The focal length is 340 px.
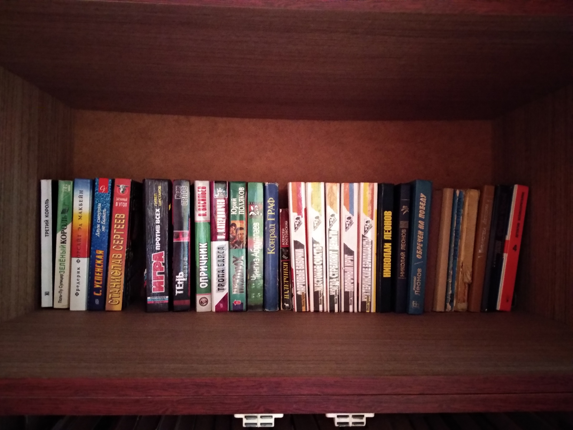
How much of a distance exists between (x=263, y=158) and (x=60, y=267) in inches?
21.9

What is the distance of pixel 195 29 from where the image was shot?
556mm

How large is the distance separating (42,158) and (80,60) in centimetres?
27

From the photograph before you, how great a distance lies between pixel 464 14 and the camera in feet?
1.70

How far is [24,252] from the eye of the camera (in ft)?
2.40

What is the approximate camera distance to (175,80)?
2.40 ft

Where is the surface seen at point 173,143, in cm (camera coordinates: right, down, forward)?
(-32, -20, 96)

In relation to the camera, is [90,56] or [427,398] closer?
[427,398]

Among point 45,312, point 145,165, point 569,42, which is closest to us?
point 569,42

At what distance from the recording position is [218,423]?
0.65m

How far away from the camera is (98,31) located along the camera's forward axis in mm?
565

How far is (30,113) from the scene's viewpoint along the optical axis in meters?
0.76

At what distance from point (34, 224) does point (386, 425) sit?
85 cm

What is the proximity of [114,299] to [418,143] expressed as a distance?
2.92 feet

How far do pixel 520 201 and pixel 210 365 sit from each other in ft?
2.53

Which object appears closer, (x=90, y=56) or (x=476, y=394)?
(x=476, y=394)

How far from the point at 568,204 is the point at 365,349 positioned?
541mm

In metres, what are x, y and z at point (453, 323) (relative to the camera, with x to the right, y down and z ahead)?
(0.35, 0.23, 0.71)

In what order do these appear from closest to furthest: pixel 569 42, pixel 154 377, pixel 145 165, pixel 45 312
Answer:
pixel 154 377
pixel 569 42
pixel 45 312
pixel 145 165

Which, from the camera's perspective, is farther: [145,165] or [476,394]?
[145,165]

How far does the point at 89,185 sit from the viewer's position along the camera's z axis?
2.50 feet

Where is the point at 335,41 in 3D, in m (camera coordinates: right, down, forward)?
(0.08, -0.30, 0.59)

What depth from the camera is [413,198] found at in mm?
759
